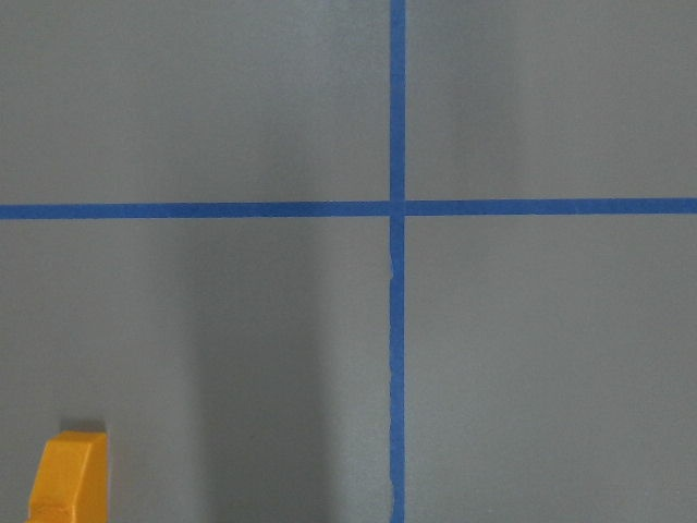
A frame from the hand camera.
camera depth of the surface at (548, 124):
32.3 cm
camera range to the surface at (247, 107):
33.4 cm
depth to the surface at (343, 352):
33.7 cm
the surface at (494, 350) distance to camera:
33.1 cm
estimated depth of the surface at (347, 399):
33.8 cm
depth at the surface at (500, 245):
32.8 cm
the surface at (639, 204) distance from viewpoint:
32.2 cm
